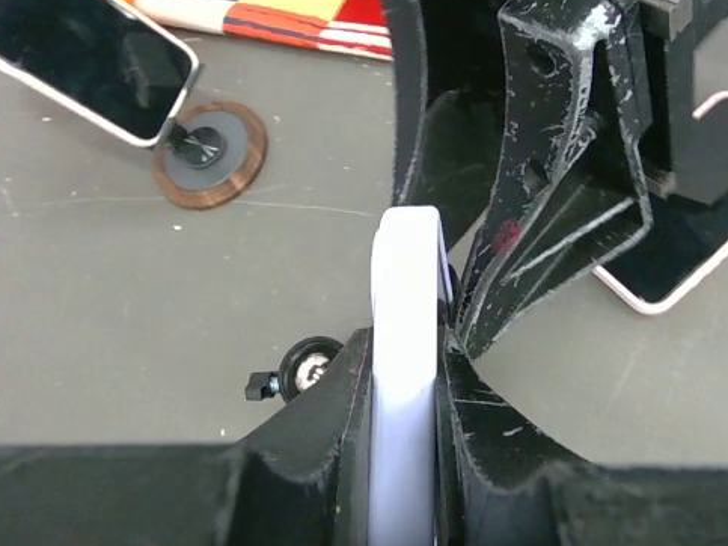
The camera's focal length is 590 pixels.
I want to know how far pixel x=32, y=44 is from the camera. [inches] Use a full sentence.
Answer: Relative to the camera, pixel x=32, y=44 sits at a depth of 13.7in.
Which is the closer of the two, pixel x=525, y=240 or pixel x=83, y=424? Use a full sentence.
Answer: Comparing how far pixel x=525, y=240 and pixel x=83, y=424 are from the camera, the nearer is pixel x=525, y=240.
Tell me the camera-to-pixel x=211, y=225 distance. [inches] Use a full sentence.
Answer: The distance from the camera to pixel x=211, y=225 is 17.5in.
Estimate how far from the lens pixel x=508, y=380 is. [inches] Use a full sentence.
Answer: Measured from the camera, pixel x=508, y=380 is 13.8in away.
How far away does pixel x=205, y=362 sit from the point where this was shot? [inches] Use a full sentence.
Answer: The camera is separated from pixel x=205, y=362 by 16.1in.
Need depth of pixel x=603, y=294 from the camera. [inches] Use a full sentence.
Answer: The distance between the lens and pixel x=603, y=294 is 13.9in.
